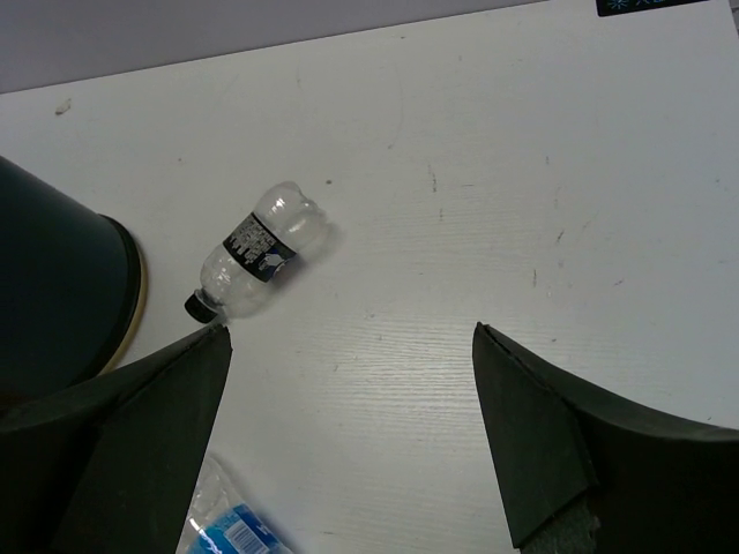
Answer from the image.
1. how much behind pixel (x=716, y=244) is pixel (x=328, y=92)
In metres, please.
Approx. 0.173 m
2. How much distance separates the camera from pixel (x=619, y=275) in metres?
Approx. 0.361 m
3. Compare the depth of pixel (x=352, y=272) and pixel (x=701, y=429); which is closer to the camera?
Pixel (x=701, y=429)
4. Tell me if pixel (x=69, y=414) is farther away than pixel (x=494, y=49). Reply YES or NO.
NO
